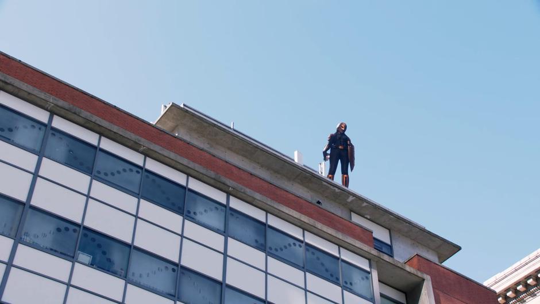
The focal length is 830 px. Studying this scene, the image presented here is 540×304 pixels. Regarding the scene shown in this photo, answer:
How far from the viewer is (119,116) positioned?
2992cm

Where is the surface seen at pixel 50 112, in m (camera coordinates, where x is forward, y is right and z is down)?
(27.75, -7.36, -1.32)

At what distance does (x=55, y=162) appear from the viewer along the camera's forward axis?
1040 inches

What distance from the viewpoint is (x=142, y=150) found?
2922cm

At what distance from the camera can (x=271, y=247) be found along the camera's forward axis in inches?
1198

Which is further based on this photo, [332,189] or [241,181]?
[332,189]

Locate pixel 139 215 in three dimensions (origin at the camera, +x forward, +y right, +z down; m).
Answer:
(27.20, -4.27, 2.06)

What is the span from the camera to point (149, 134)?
30359mm

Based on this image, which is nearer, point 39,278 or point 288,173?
point 39,278

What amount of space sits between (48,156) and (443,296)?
57.6 ft

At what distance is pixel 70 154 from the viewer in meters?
27.1

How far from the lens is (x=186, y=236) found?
27.9 m

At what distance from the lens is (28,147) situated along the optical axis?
26.1 metres

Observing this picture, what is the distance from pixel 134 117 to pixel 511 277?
24.5m

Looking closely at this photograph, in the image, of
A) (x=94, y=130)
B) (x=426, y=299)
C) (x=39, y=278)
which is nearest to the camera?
(x=39, y=278)

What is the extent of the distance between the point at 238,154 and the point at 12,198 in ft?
44.1

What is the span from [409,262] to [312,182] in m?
5.65

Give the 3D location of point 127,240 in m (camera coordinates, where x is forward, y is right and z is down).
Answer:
(26.16, -4.49, 2.80)

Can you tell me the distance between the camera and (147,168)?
29078 mm

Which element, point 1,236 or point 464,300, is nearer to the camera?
point 1,236

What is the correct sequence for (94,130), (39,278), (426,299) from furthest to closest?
(426,299)
(94,130)
(39,278)

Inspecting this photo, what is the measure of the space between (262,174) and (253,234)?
6772mm

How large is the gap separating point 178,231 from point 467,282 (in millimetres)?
14811
